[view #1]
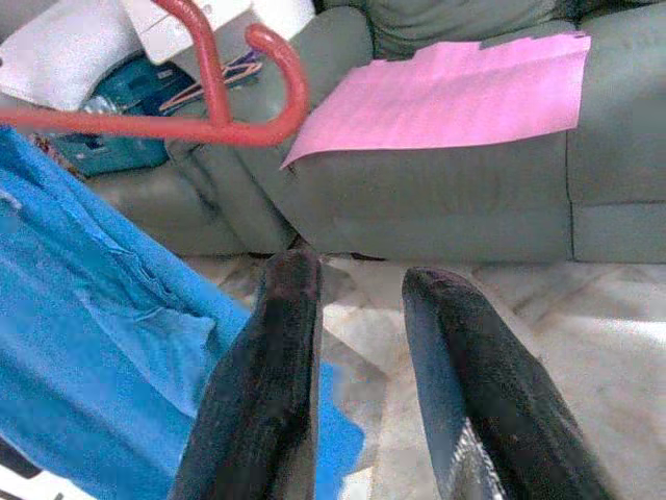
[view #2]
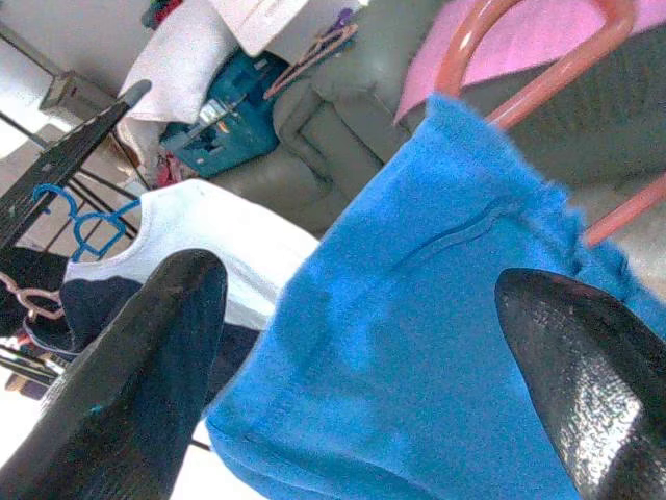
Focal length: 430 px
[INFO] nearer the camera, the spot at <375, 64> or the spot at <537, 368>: the spot at <537, 368>
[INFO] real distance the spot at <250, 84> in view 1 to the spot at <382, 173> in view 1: 379 mm
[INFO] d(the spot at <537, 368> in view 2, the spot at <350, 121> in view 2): 1007 mm
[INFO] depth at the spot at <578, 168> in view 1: 677 mm
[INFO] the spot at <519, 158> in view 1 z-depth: 687 mm
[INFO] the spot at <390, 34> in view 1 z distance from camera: 1166 mm
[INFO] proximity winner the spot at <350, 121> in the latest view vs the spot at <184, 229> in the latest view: the spot at <184, 229> in the latest view
